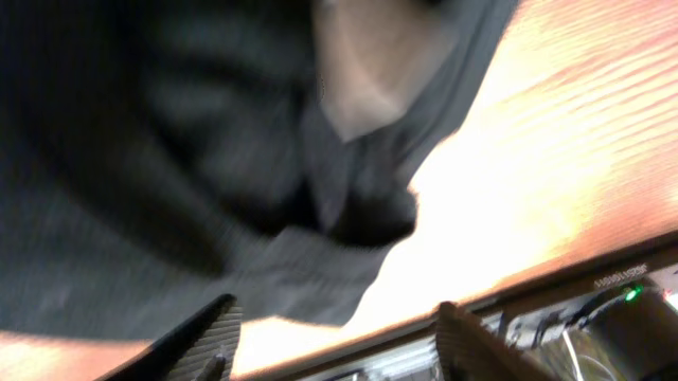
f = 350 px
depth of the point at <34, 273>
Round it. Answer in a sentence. The camera sees the point at <34, 273> at a depth of 17 cm.
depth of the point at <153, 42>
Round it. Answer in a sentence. The camera sees the point at <153, 42> at a depth of 12 cm.
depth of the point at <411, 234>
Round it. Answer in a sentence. The camera sees the point at <411, 234> at a depth of 22 cm.
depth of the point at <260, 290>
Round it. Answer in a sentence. The camera sees the point at <260, 290> at a depth of 22 cm.
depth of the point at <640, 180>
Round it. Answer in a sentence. The camera sees the point at <640, 180> at a depth of 24 cm.
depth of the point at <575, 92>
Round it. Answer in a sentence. The camera sees the point at <575, 92> at a depth of 17 cm.
